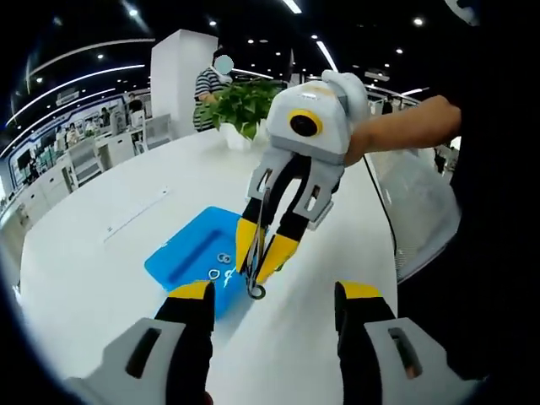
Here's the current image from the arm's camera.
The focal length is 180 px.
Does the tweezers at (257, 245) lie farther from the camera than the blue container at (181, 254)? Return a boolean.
False
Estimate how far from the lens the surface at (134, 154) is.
186.3 cm
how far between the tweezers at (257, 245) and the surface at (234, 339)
13.5 cm
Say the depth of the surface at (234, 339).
16.6 cm
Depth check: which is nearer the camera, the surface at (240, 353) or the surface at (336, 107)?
The surface at (336, 107)
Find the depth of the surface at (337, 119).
11.6 cm
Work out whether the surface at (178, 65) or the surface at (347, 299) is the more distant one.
The surface at (178, 65)
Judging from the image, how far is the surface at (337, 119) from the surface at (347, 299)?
11.9 cm
